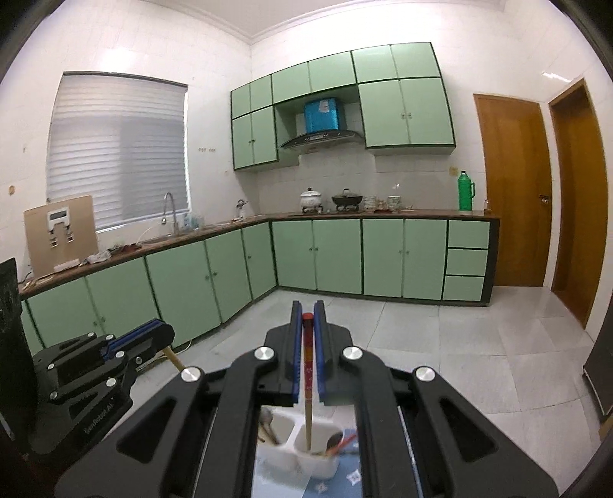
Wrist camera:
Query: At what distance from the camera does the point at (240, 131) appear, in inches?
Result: The depth is 94.5 in.
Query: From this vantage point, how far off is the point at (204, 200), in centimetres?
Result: I'd say 224.9 cm.
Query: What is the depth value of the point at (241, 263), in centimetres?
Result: It's roughly 201.6 cm from the lens.
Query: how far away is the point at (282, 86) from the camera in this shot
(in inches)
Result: The depth is 79.4 in.
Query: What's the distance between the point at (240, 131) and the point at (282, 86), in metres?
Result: Straight line: 0.730 m.
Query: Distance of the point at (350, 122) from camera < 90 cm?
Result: Nope
